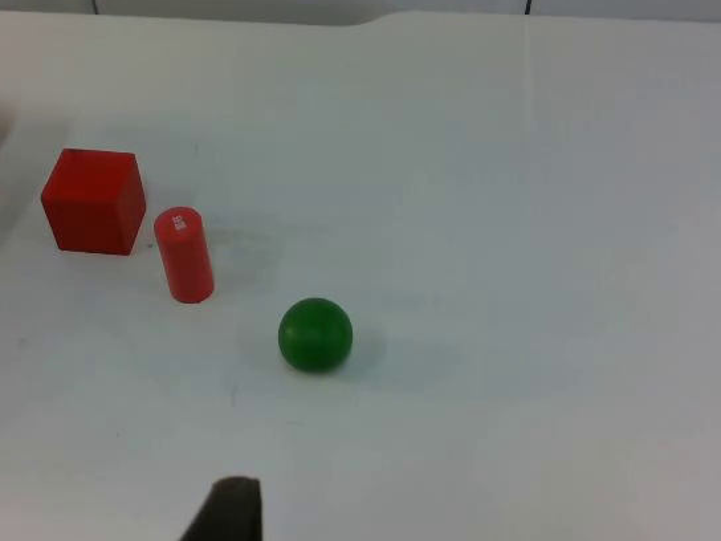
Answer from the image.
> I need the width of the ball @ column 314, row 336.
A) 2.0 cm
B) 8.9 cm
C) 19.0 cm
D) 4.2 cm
D)
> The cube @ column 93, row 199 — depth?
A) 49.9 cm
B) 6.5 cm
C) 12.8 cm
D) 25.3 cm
A)
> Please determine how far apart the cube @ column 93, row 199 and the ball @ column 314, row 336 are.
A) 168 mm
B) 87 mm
A)
